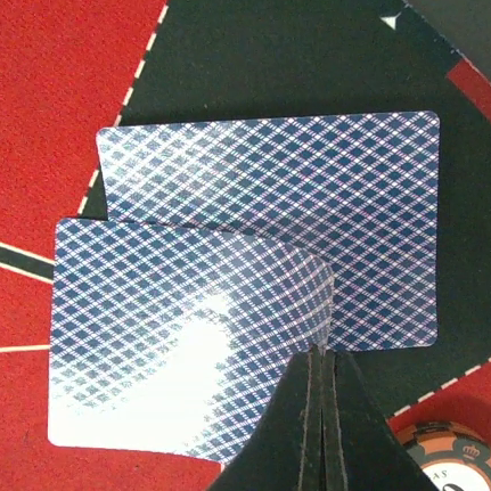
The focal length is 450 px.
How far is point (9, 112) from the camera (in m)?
0.112
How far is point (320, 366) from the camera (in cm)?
8.4
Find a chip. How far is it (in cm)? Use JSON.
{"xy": [450, 451], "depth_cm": 11.5}
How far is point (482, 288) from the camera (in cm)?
12.2
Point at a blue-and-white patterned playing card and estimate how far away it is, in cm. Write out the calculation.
Pixel: (179, 325)
Edge pixels: (174, 452), (198, 230)
Span in pixels = sqrt((198 - 174)^2 + (452 - 230)^2) = 223 px
Real span ≈ 6.0 cm
Depth = focal length * real span / span in pixels = 450 * 6.0 / 223 = 12.1 cm
